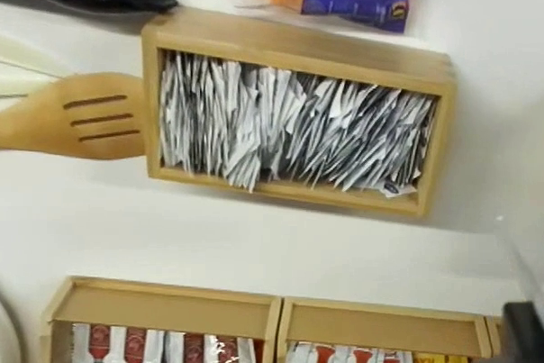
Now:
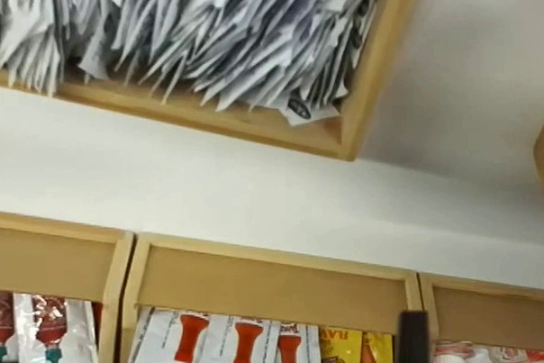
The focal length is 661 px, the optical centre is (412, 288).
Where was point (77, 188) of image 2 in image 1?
[246, 266]
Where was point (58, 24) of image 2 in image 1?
[260, 147]
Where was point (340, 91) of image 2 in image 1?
[416, 173]
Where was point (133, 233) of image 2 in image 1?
[281, 297]
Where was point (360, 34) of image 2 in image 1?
[425, 138]
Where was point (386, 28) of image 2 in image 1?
[440, 132]
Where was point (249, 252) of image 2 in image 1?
[359, 306]
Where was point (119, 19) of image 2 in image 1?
[291, 141]
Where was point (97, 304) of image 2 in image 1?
[260, 341]
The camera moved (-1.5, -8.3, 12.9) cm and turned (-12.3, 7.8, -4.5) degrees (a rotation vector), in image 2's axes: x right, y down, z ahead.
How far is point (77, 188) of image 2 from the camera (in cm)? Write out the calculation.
In image 1: (246, 266)
Lens distortion: small
Corrected for the turn = (246, 266) rotated by (12.3, -7.8, 4.5) degrees = (147, 98)
Parallax in y = 98 − 188 = -90 px
Pixels from centre = 98 − 288 = -190 px
Depth = (focal length × move down − pixels from centre × move ahead) / parallax = (661 × (-8.3) − (-190) × 12.9) / (-90) = (-5486.3 − (-2451)) / (-90) = -3035.3 / (-90) = 33.7 cm
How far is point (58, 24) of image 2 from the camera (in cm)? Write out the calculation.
In image 1: (260, 147)
Lens distortion: small
Corrected for the turn = (260, 147) rotated by (12.3, -7.8, 4.5) degrees = (164, -38)
Parallax in x = 164 − 58 = 106 px
Pixels from centre = 164 − 412 = -248 px
Depth = (focal length × move right − pixels from centre × move ahead) / parallax = (661 × (-1.5) − (-248) × 12.9) / 106 = (-991.5 − (-3199.2)) / 106 = 2207.7 / 106 = 20.8 cm
